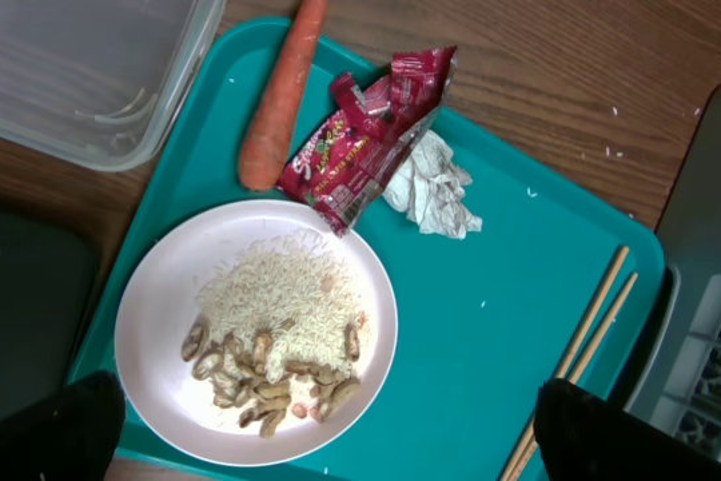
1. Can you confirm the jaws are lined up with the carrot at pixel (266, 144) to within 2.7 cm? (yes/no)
No
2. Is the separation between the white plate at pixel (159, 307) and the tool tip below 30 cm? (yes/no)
Yes
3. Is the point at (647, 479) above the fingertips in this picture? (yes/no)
No.
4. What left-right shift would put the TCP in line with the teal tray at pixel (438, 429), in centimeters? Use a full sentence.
The arm's lateral step to align the jaws with the teal tray at pixel (438, 429) is 9.0 cm right.
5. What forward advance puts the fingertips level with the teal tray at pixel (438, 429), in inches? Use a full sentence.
The along-axis distance from the fingertips to the teal tray at pixel (438, 429) works out to 7.2 in.
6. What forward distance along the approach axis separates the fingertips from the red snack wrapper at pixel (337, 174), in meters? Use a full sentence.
The remaining forward travel before the fingers are even with the red snack wrapper at pixel (337, 174) is 0.205 m.
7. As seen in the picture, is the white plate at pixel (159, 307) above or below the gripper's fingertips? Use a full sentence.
In the picture, the white plate at pixel (159, 307) is above the gripper's fingertips.
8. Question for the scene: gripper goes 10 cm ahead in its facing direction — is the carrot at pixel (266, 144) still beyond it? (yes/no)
Yes
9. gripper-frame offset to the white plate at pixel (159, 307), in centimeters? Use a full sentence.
In the end effector's own frame, reaching the white plate at pixel (159, 307) takes a move of 11.0 cm left, 8.9 cm down and 16.1 cm forward.
